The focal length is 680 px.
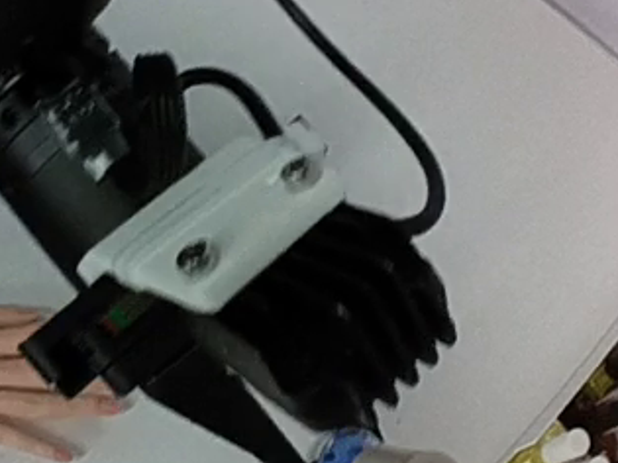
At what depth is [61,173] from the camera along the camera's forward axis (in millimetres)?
172

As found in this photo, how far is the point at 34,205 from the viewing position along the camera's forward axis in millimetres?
177

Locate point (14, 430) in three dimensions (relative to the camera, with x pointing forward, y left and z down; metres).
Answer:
(0.346, 0.164, 0.115)

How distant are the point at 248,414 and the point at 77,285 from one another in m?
0.061

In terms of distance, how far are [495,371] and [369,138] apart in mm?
191

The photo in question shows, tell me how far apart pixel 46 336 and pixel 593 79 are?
0.543 meters

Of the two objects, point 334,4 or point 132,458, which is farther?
point 334,4

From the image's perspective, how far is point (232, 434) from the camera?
186 mm

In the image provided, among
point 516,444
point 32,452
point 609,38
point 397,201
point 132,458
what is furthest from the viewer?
point 609,38

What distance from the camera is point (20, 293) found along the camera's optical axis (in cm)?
40.5

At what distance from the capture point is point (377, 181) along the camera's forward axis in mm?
481

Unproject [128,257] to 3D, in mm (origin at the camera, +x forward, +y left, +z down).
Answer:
(124, 34, 5)

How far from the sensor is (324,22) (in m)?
0.545

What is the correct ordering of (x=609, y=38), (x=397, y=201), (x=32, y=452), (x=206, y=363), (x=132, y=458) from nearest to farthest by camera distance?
(x=206, y=363)
(x=32, y=452)
(x=132, y=458)
(x=397, y=201)
(x=609, y=38)

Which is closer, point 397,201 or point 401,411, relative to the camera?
point 401,411

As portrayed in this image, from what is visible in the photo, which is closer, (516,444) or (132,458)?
(132,458)

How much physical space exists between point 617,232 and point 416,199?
0.167m

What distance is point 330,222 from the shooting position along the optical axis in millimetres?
118

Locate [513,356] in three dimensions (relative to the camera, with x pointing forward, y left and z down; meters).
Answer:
(0.436, -0.138, 0.082)

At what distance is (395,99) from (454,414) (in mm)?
242

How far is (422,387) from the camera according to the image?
1.369 ft

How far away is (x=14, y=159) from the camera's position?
174 mm

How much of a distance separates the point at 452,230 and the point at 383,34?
0.603 feet
